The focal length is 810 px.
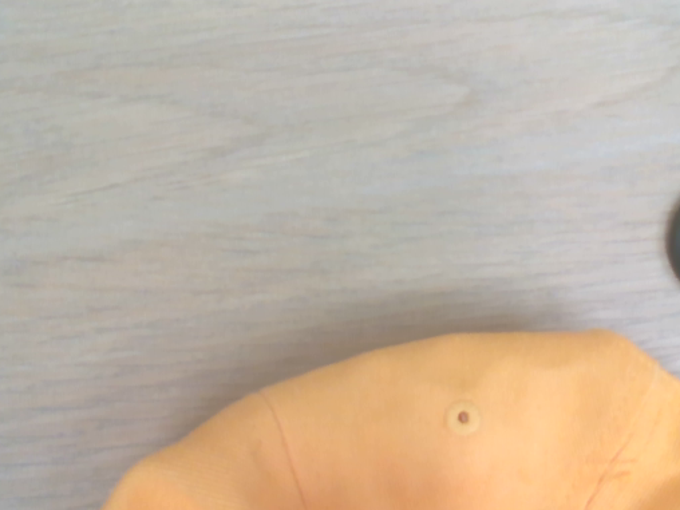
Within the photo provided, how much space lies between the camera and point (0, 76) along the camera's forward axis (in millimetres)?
203

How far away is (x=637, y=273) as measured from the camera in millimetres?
233

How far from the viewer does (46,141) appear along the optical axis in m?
0.205

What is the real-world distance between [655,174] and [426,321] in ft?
0.263

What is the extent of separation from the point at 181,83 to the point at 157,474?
99mm

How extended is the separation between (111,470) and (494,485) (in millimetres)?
96

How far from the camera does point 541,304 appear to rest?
0.228 m

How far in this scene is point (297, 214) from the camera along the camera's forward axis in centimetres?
21.6

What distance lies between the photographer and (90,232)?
0.678 feet

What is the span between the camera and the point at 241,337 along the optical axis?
214 mm

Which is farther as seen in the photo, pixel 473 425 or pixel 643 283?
pixel 643 283

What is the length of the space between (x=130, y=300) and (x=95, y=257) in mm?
14

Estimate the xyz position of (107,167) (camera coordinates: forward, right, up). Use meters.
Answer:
(0.207, -0.058, 0.022)

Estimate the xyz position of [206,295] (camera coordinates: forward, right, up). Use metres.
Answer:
(0.212, -0.035, -0.010)

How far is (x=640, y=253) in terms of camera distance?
0.766 ft

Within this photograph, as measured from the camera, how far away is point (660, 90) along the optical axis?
9.20 inches

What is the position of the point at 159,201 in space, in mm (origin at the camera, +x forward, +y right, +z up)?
(210, -46, 14)

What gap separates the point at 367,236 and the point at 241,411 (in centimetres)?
6.3

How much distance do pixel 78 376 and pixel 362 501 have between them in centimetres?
8.0
